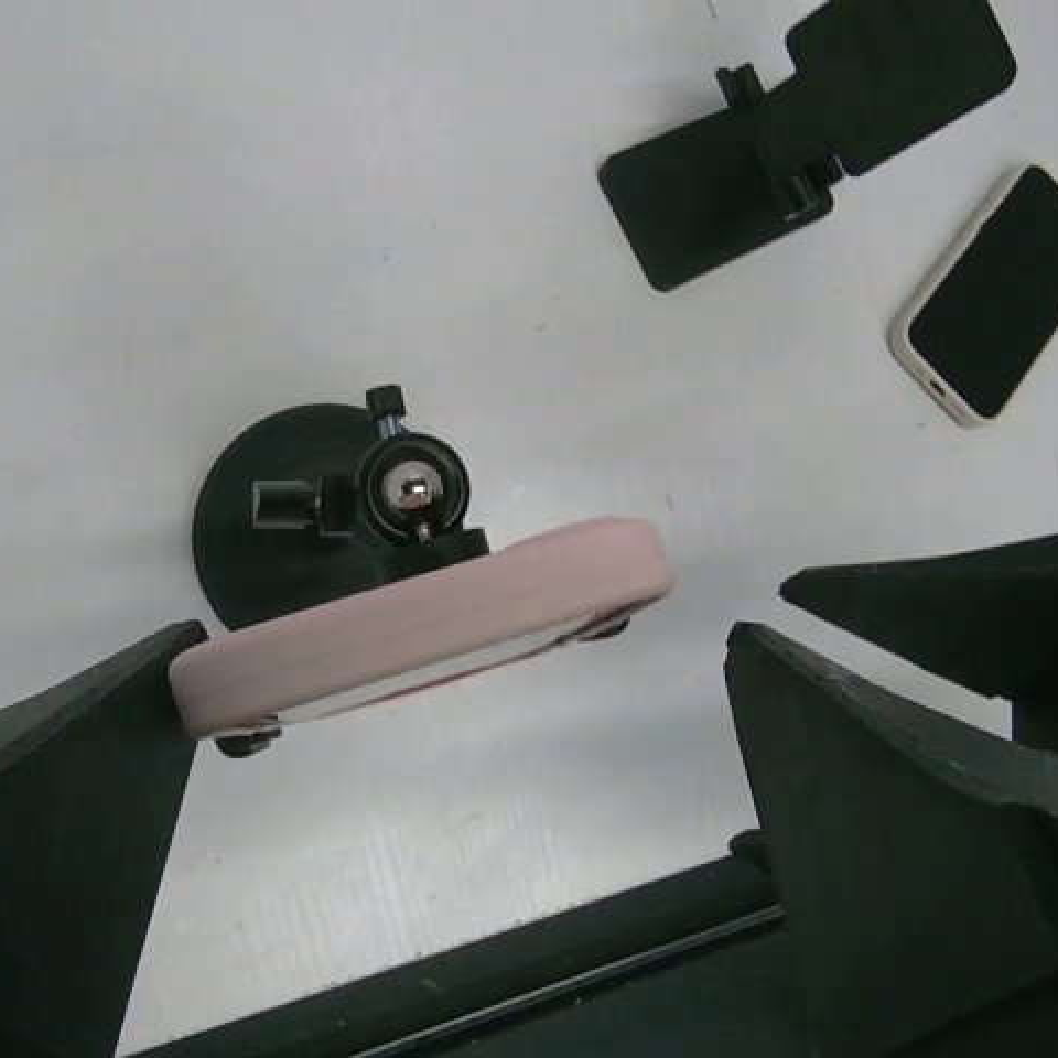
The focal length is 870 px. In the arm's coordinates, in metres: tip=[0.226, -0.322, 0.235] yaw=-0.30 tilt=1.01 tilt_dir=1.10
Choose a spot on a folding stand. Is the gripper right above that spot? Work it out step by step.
Folding stand: pixel (803, 133)
Where the gripper would land: (467, 642)
Gap right in the image ≈ 0.186 m
Gap up in the image ≈ 0.214 m
Image right, in the arm's axes = (cos(yaw), sin(yaw)) = (cos(-0.30), sin(-0.30)) = (0.955, -0.296)
Image up, in the arm's axes = (-sin(yaw), cos(yaw)) = (0.296, 0.955)
Move = gap right × image right + gap up × image up = 0.186 × (0.955, -0.296) + 0.214 × (0.296, 0.955) = (0.241, 0.149) m
Goal = tip + move = (0.226, -0.322) + (0.241, 0.149) = (0.467, -0.173) m
Length of the move = √(0.241² + 0.149²) = 0.283 m
Lined up (within 0.02 m)? 0.283 ≥ 0.02, so no
